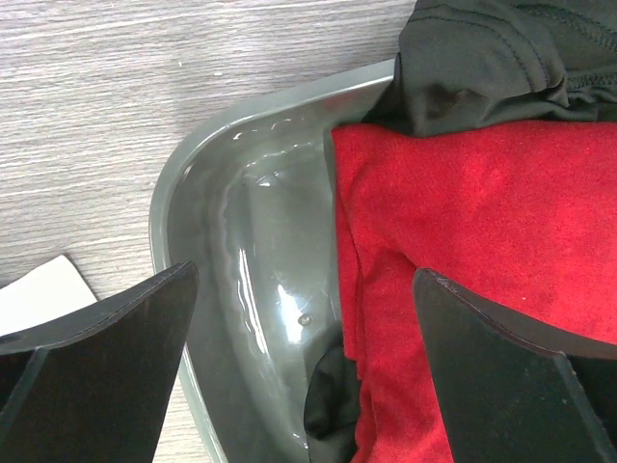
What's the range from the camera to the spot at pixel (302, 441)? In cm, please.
25.9
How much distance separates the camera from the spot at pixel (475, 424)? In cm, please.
9.5
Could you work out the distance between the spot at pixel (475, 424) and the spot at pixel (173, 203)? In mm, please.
140
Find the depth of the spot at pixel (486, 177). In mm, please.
188
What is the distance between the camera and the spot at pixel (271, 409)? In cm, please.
25.3
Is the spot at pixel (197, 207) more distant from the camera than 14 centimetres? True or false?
True
